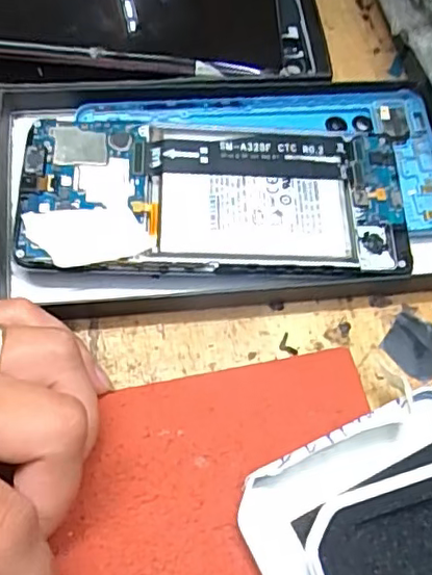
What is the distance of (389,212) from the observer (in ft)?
0.836

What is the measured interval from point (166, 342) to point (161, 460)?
4.6 cm

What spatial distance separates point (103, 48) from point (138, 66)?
0.017 meters

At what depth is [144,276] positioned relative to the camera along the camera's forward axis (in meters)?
0.243

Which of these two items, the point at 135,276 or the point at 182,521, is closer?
the point at 182,521

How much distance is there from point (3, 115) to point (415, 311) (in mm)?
191

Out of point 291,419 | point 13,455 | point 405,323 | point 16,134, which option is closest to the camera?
point 13,455

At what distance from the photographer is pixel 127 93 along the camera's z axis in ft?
0.914

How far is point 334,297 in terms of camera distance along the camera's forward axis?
252mm

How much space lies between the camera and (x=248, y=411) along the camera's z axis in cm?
22.5

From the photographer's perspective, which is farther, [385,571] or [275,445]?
[275,445]

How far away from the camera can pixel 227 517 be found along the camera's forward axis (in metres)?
0.206

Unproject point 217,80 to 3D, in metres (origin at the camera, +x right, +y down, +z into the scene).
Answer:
(0.001, -0.091, 0.281)

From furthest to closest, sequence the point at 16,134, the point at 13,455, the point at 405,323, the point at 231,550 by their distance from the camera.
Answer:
1. the point at 16,134
2. the point at 405,323
3. the point at 231,550
4. the point at 13,455

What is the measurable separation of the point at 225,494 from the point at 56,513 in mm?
56

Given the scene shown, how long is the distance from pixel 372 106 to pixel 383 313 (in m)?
0.098

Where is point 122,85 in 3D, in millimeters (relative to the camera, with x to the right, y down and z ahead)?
(-41, -88, 280)

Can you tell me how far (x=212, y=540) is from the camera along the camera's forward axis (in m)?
0.204

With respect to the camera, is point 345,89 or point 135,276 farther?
point 345,89

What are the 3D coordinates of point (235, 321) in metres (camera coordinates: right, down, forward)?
(0.008, 0.014, 0.246)

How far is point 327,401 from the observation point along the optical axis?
22.7cm

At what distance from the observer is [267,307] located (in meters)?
0.248

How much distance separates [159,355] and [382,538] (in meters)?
0.101
